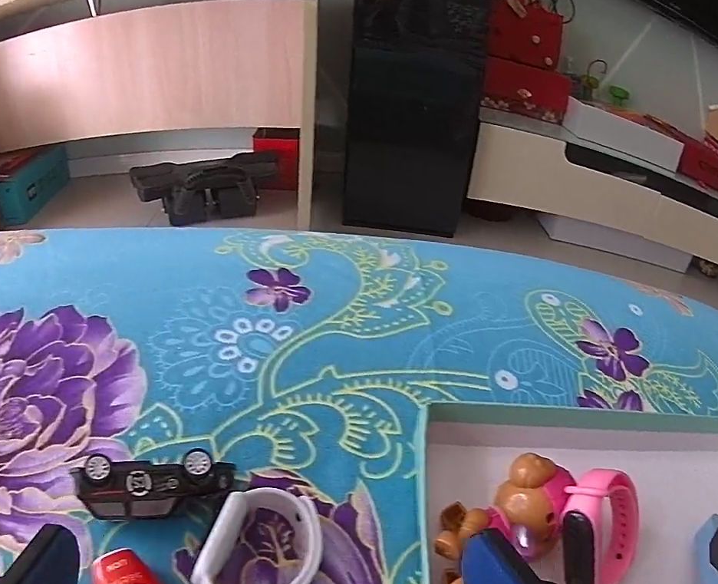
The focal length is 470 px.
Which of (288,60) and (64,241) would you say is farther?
(288,60)

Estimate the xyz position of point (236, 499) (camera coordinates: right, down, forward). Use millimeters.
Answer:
(-46, 80, 164)

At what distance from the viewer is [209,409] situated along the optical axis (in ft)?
0.753

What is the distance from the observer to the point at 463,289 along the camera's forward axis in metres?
0.337

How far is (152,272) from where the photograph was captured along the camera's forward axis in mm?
319

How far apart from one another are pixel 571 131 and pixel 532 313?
121.1 cm

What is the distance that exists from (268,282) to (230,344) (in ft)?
0.205

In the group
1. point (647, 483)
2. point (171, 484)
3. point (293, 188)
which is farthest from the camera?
point (293, 188)

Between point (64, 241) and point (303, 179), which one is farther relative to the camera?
point (303, 179)

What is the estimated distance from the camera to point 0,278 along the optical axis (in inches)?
11.94

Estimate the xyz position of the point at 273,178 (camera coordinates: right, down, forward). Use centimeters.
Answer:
(-23.9, -34.0, 135.1)

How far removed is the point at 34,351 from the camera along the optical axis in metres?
0.246

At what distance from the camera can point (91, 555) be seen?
15.5cm

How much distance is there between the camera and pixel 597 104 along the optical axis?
1.278 metres

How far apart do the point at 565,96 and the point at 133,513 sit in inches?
59.67

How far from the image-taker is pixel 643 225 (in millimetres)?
1322

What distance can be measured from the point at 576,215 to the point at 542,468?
1317mm

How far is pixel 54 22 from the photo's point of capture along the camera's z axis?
1149 mm

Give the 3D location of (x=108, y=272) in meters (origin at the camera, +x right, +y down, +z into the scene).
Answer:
(-0.184, -0.021, 0.316)

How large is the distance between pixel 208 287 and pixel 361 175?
0.974 m

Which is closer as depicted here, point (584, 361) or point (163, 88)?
point (584, 361)

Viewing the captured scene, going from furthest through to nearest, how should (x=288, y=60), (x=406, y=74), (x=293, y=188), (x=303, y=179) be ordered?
(x=293, y=188), (x=288, y=60), (x=406, y=74), (x=303, y=179)

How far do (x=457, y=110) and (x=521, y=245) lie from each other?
1.489 ft
